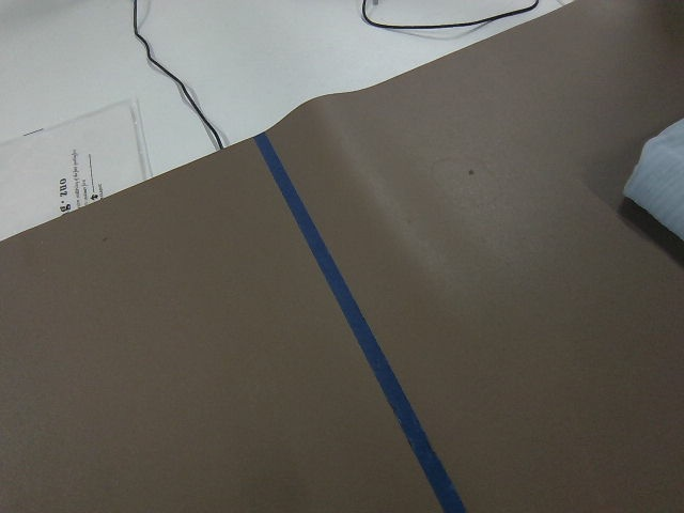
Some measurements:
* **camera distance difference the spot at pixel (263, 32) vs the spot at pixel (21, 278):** 11.2 inches.
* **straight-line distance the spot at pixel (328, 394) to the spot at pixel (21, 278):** 9.4 inches.
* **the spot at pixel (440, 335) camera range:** 11.5 inches.
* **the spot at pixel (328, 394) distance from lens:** 11.2 inches.
